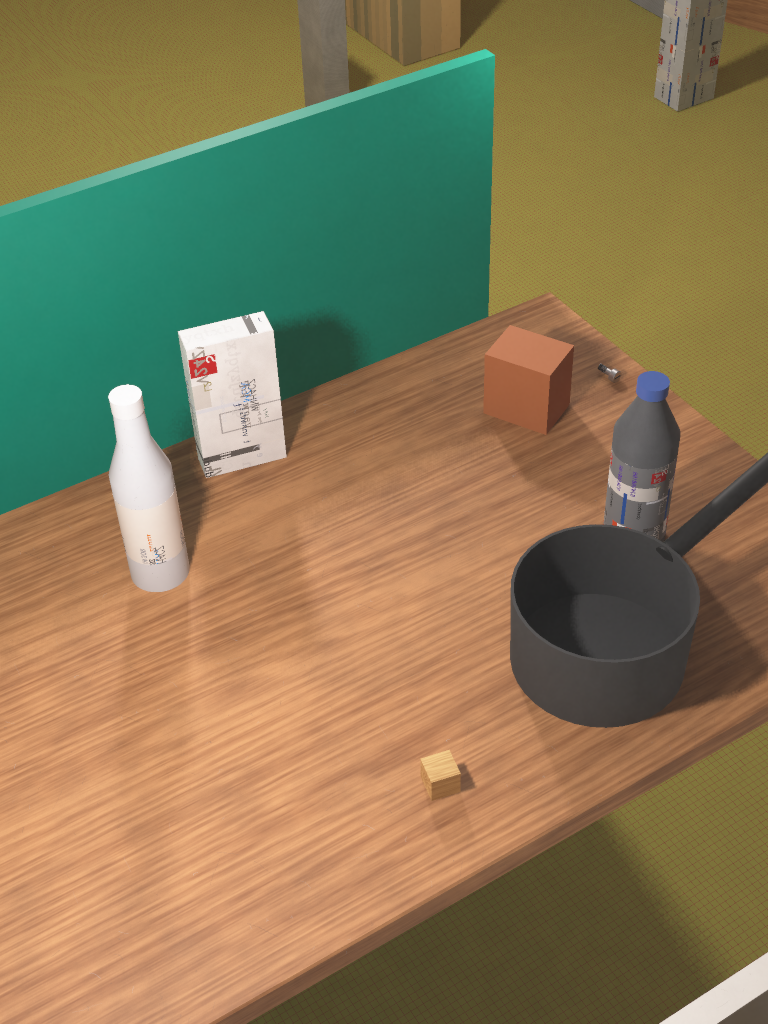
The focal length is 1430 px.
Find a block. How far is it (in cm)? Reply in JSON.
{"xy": [528, 379], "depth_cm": 155.7}
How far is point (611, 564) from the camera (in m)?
1.386
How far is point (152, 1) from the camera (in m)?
4.289
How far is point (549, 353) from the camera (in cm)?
156.5
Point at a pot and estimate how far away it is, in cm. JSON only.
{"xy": [611, 614], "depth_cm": 139.6}
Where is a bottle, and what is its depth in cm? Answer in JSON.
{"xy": [145, 498], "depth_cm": 135.2}
